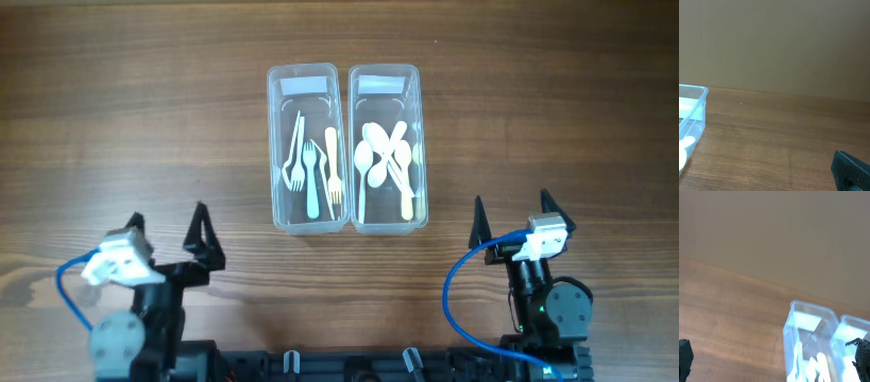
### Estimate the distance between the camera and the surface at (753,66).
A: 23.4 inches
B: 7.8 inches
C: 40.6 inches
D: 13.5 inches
A: 23.4 inches

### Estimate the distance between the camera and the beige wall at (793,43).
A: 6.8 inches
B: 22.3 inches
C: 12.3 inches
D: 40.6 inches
B: 22.3 inches

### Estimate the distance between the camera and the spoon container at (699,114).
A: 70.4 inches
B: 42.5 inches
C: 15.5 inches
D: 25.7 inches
C: 15.5 inches

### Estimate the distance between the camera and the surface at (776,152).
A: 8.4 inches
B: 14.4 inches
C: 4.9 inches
B: 14.4 inches

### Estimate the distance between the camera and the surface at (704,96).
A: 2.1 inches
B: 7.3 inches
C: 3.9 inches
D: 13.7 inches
D: 13.7 inches

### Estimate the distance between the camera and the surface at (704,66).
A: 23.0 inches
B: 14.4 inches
A: 23.0 inches

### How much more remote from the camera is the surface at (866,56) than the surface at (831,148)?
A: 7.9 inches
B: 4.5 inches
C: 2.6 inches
A: 7.9 inches

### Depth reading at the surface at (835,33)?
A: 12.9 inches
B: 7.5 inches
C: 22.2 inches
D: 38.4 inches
C: 22.2 inches

